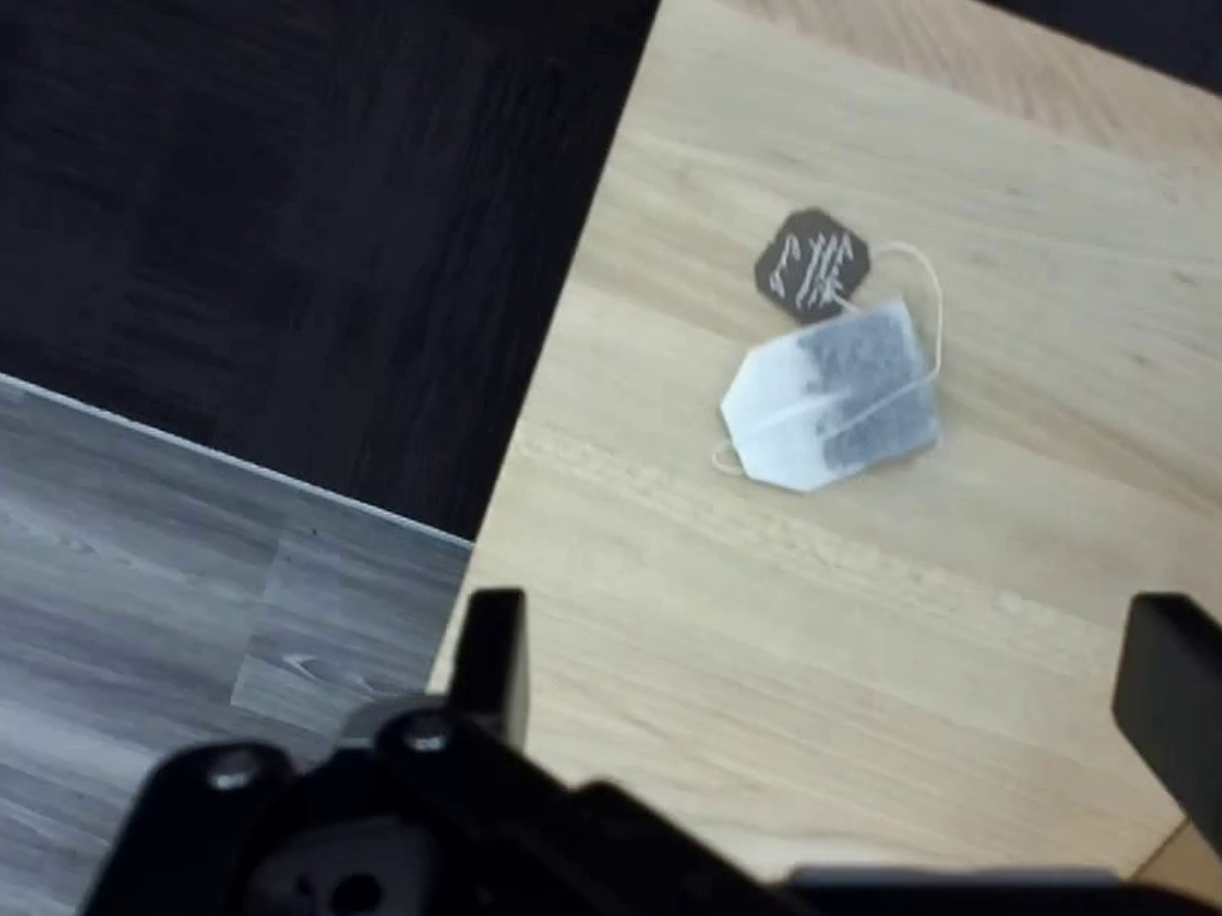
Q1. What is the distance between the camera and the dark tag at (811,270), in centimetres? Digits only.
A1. 31

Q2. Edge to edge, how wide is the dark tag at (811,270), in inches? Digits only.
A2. 1

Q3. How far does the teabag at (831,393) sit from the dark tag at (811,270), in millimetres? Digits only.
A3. 35

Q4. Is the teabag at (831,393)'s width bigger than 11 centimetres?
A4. no

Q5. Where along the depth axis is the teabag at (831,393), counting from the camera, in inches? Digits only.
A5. 12

